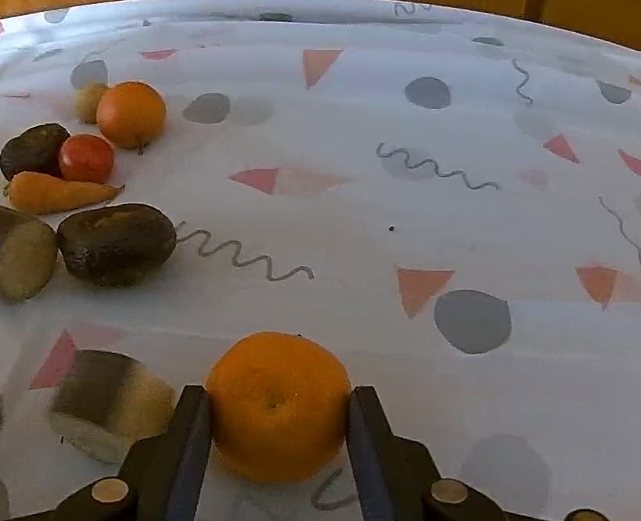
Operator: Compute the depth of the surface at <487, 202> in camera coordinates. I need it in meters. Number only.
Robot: 0.227
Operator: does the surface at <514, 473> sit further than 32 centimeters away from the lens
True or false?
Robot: false
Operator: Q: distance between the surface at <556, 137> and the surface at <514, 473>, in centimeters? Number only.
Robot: 22.1
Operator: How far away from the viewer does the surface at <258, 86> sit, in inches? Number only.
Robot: 11.6
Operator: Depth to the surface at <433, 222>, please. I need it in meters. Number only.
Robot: 0.215
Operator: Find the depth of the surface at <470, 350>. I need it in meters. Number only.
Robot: 0.164
